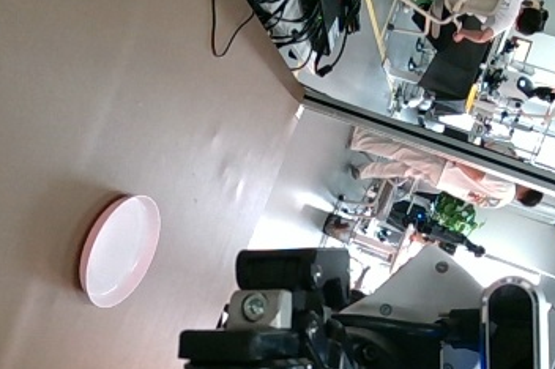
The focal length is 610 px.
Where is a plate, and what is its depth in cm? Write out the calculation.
Location: (120, 246)
Opposite edges: (93, 301), (146, 195)
Span in pixels = √((146 - 93)² + (301 - 195)²) = 119 px
Physical span ≈ 17.1 cm
Distance from the camera = focal length × physical span / span in pixels = 610 × 17.1 / 119 = 87.7 cm
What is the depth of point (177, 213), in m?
1.037
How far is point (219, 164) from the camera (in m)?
1.116
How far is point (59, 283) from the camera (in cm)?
80.2
